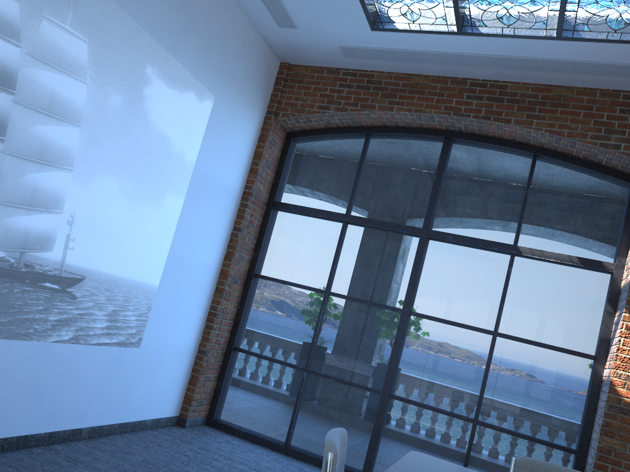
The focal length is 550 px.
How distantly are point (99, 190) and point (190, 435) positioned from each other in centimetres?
260

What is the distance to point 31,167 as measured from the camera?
339cm

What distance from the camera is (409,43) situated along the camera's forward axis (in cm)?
492

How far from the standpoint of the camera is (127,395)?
4.71 m

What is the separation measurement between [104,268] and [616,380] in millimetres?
4091

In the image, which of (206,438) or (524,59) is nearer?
(524,59)

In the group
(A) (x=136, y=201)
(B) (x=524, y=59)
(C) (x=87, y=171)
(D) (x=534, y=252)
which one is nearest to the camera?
(C) (x=87, y=171)

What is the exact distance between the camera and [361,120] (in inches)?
227

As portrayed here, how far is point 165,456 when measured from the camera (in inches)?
174

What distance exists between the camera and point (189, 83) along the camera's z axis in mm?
4623

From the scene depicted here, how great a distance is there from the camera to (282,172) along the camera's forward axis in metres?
6.15

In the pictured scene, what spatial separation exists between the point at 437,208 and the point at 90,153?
10.9ft

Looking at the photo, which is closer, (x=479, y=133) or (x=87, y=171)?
(x=87, y=171)

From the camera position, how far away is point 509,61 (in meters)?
4.77

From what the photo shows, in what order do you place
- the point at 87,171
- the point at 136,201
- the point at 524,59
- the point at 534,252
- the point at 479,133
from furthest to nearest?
the point at 479,133 > the point at 534,252 > the point at 524,59 > the point at 136,201 > the point at 87,171

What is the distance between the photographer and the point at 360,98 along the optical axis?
559 centimetres

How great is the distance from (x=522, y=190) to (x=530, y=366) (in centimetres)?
169

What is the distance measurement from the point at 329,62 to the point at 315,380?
3.30m

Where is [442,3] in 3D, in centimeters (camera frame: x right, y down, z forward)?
(100, -199, 427)

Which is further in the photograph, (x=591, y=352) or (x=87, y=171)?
(x=591, y=352)

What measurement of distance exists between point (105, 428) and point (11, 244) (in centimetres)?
188

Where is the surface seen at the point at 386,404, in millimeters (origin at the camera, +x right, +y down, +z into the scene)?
(694, 1425, 5279)

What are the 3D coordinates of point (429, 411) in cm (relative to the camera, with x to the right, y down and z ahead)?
(109, 147, 520)
